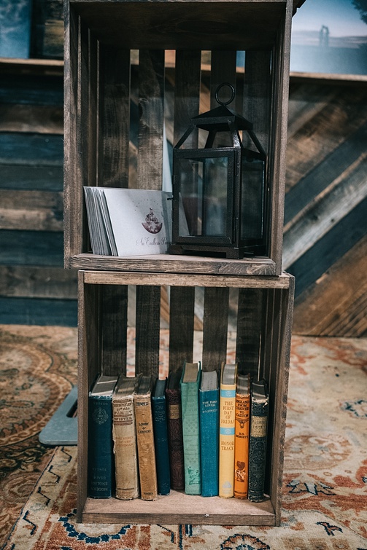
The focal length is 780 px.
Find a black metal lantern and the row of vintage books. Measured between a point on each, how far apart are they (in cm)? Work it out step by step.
Black metal lantern: pixel (219, 188), depth ≈ 119.6 cm
Row of vintage books: pixel (178, 434), depth ≈ 121.7 cm
Difference in the image plane ≈ 39.0 cm
Depth difference = 121.7 − 119.6 = 2.1 cm
Straight-line distance = √(difference in the image plane² + depth difference²) = √(39.0² + 2.1²) = 39.1 cm
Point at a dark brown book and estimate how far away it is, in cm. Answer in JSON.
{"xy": [174, 430], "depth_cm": 121.6}
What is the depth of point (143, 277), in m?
1.138
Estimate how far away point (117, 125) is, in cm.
130.6
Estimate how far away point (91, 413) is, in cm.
119.8
